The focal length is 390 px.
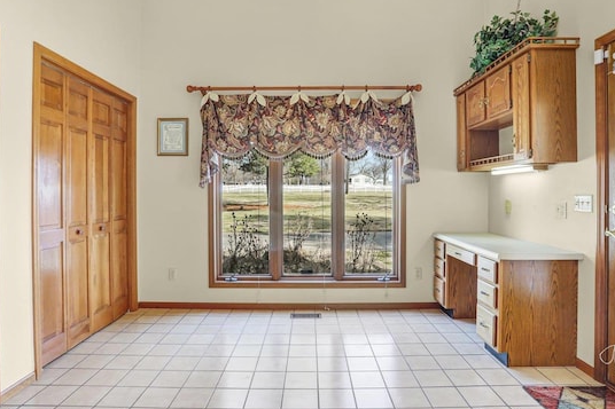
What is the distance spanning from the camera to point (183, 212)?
4.08 metres

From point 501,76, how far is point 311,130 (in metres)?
1.75

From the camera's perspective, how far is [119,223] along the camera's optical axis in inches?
150

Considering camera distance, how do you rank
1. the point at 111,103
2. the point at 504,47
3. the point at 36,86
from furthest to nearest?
the point at 111,103 > the point at 504,47 > the point at 36,86

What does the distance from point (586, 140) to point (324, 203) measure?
2.37 m

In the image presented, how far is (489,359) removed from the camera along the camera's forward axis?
9.48 feet

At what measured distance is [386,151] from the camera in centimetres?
391

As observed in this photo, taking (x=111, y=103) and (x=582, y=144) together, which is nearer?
(x=582, y=144)

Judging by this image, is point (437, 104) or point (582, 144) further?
point (437, 104)

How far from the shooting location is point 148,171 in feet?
13.3

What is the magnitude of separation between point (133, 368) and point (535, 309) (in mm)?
2866

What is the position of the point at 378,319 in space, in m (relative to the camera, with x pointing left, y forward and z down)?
(-0.69, 3.78, 1.11)

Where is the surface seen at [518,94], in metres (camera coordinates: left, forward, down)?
(-1.55, 2.79, -0.81)

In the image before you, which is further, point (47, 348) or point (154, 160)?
point (154, 160)

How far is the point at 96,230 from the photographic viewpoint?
3394mm

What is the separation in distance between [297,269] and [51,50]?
2901 mm

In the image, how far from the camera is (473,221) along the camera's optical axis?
405cm

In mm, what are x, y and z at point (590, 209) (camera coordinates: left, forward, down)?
(-1878, 2549, 29)

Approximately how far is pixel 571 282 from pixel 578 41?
5.46ft

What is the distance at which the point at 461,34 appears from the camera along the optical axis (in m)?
3.95

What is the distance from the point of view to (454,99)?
3973 mm

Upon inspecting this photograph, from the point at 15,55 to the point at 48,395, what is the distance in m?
2.10

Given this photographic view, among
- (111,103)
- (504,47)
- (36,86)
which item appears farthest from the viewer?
(111,103)
